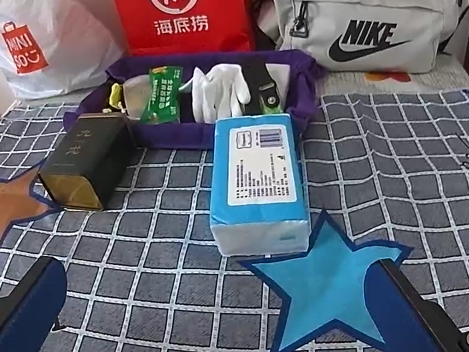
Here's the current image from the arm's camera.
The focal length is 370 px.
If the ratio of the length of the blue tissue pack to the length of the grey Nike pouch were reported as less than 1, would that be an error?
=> No.
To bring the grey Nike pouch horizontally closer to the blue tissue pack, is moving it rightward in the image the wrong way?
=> Yes.
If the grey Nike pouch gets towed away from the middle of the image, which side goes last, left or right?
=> Left.
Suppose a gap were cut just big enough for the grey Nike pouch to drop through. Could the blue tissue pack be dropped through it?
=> Yes.
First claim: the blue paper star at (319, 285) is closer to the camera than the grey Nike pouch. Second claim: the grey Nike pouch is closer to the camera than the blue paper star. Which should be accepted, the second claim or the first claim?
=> The first claim.
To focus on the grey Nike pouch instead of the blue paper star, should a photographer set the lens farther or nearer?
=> Farther.
